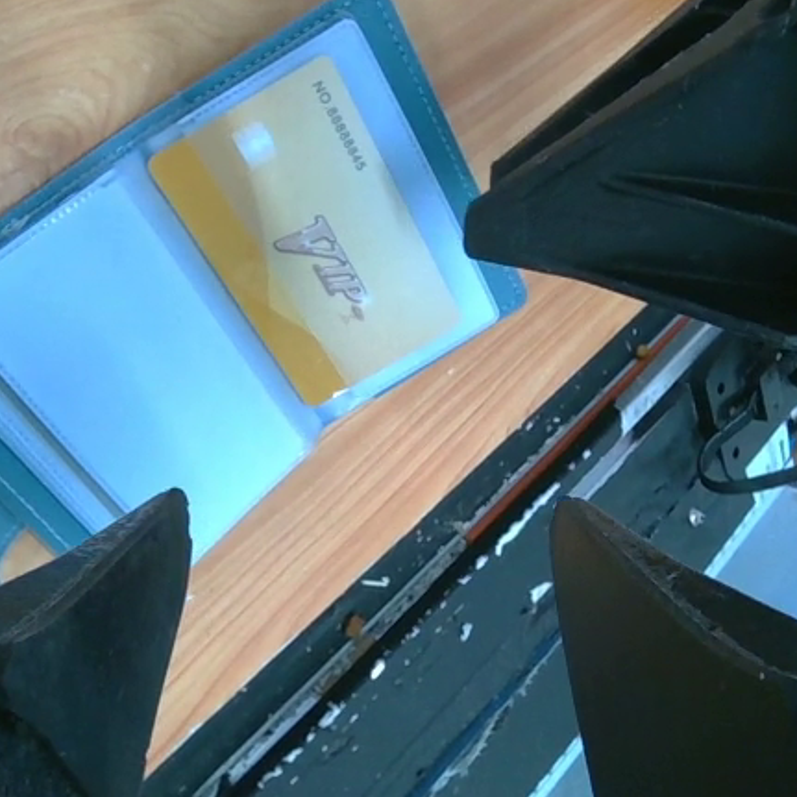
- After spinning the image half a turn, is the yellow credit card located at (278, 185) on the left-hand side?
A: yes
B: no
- B: no
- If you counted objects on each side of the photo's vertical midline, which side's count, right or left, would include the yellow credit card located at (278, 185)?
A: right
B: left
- B: left
